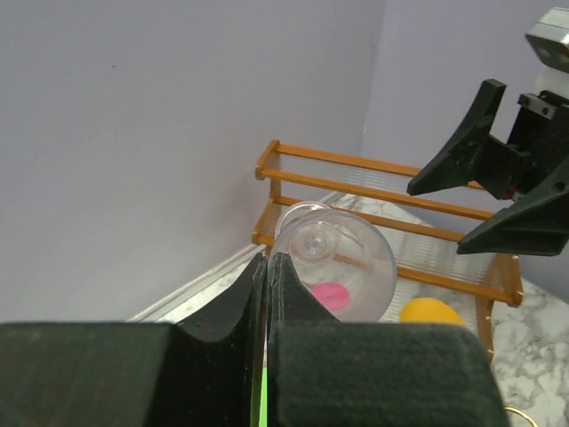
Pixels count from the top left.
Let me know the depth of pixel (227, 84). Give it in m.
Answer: 0.624 m.
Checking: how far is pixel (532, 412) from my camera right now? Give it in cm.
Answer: 60.7 cm.
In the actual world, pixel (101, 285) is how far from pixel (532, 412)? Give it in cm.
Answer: 81.3 cm.
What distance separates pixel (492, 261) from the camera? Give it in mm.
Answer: 695 mm.
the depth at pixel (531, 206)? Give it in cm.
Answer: 25.3 cm.
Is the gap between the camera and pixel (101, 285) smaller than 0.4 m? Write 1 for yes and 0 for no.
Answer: 0
